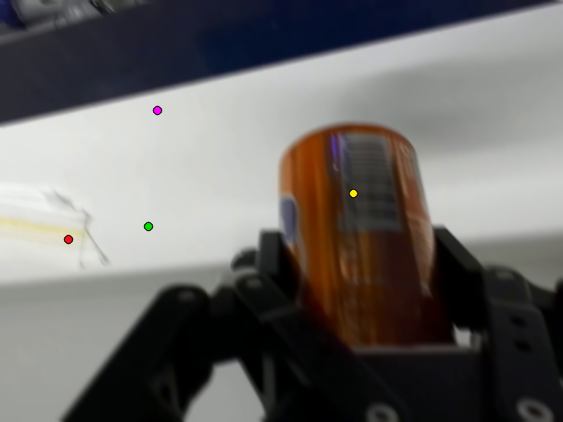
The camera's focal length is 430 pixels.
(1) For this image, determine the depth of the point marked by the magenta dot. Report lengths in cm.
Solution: 22.3 cm
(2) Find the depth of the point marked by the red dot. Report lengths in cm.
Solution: 37.9 cm
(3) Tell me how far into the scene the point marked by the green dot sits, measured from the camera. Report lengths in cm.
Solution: 35.3 cm
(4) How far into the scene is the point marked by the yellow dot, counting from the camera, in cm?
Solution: 14.4 cm
